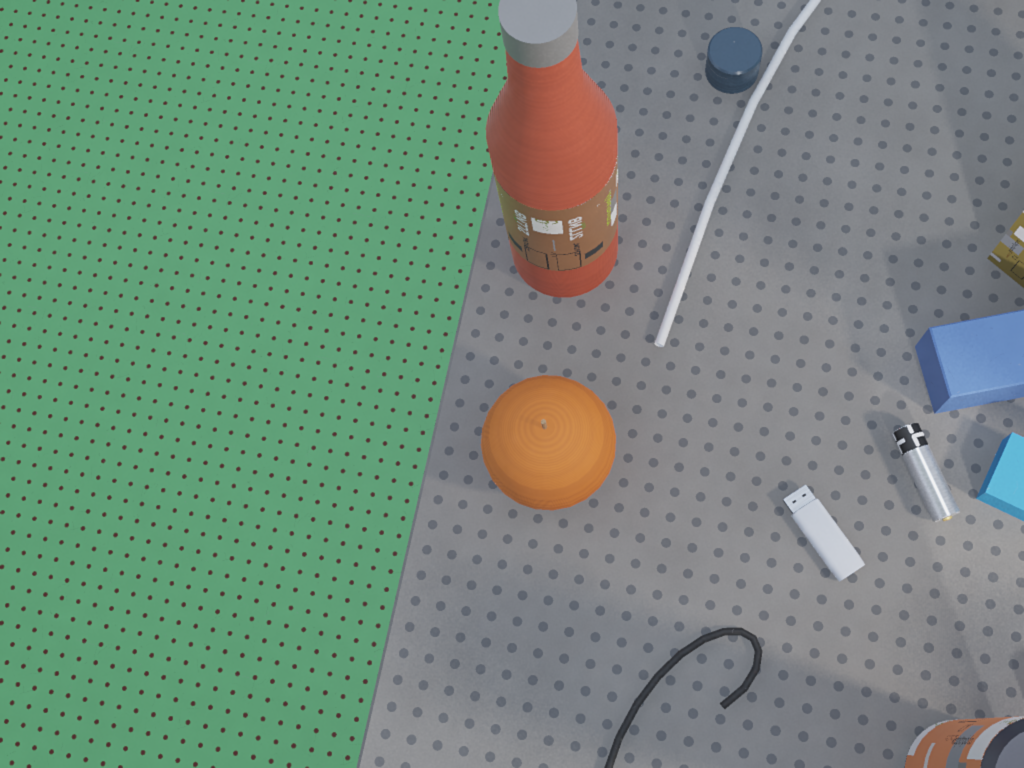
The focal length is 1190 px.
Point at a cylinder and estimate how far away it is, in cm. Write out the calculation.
Position in the image: (733, 60)
Edge pixels: (726, 92), (739, 27)
Apparent span = √((739 − 726)² + (92 − 27)²) = 66 px
True span ≈ 3.6 cm
Distance = focal length × true span ÷ apparent span = 1190 × 3.6 ÷ 66 = 64.9 cm
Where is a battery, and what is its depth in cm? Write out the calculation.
Position in the image: (926, 472)
Edge pixels: (904, 426), (947, 519)
Apparent span = √((947 − 904)² + (519 − 426)²) = 102 px
True span ≈ 5.1 cm
Distance = focal length × true span ÷ apparent span = 1190 × 5.1 ÷ 102 = 59.5 cm
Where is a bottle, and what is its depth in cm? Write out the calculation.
Position in the image: (553, 153)
Edge pixels: (488, 149), (616, 149)
Apparent span = 616 − 488 = 128 px
True span ≈ 5.7 cm
Distance = focal length × true span ÷ apparent span = 1190 × 5.7 ÷ 128 = 53.0 cm
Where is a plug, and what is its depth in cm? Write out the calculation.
Position in the image: (823, 533)
Edge pixels: (793, 492), (851, 572)
Apparent span = √((851 − 793)² + (572 − 492)²) = 99 px
True span ≈ 4.9 cm
Distance = focal length × true span ÷ apparent span = 1190 × 4.9 ÷ 99 = 58.9 cm
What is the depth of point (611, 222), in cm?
60.5
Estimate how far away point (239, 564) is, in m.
1.322
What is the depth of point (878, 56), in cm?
68.9
